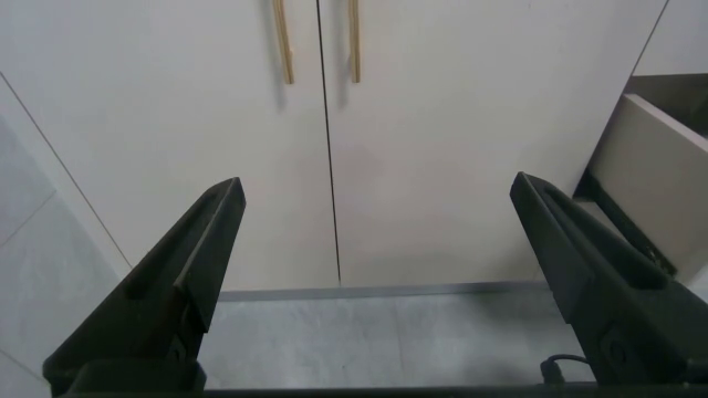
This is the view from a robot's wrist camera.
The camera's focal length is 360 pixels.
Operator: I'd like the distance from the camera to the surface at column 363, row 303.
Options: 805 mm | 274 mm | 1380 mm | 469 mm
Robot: 805 mm
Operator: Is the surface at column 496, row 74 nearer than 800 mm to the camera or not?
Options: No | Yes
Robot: Yes
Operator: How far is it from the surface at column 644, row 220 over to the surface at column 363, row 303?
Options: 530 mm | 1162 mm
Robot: 530 mm
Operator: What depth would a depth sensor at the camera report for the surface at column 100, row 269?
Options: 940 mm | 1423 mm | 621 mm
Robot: 621 mm
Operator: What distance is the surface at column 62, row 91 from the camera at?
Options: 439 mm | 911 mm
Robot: 439 mm
